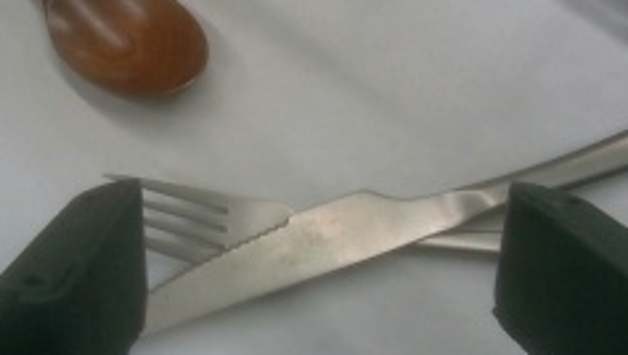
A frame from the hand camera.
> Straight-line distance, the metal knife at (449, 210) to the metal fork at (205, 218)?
0.074 metres
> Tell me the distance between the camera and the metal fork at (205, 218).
0.178 metres
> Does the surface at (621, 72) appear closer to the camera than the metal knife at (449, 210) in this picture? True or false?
False
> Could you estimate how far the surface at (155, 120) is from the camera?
0.191 metres
